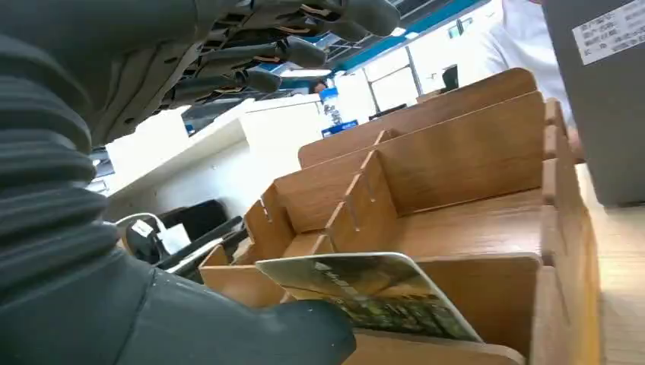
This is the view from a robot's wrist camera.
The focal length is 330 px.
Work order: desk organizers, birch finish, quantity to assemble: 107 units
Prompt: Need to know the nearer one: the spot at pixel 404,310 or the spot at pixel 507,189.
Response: The spot at pixel 404,310.

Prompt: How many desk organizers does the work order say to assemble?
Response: 107 units

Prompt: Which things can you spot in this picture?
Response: Black robot hand, wooden organizer, printed card, grey box-like object with a white label, white cable, person in white

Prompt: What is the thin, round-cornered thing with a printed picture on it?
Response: It looks like a printed card or a small booklet.

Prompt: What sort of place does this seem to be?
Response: A bright indoor workspace or office

